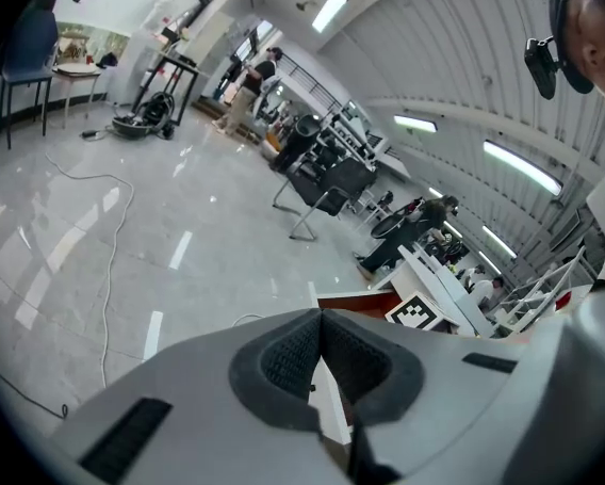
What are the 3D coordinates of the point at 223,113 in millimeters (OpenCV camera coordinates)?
(-1902, -2901, 2901)

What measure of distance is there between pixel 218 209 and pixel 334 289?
1.205m

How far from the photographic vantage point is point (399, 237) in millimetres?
1767

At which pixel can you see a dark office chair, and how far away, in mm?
(322, 184), 1732 mm

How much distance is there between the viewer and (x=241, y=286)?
35.02 inches

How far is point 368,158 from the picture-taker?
4.187 metres

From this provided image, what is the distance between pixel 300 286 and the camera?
120.9cm

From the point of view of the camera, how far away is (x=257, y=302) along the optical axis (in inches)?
34.78

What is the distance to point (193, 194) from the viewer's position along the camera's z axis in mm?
1092

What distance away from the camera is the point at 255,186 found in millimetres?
1884

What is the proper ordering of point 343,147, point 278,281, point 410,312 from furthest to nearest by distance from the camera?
point 343,147 → point 278,281 → point 410,312

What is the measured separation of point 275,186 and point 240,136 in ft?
6.171

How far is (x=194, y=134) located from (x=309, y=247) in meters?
2.148

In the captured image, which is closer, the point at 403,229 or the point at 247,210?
the point at 247,210

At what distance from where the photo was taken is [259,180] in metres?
2.067

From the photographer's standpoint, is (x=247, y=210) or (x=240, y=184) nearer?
(x=247, y=210)

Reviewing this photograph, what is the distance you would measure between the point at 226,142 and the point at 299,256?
2.310 meters

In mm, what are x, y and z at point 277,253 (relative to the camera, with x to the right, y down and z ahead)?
(-202, 87, 1302)
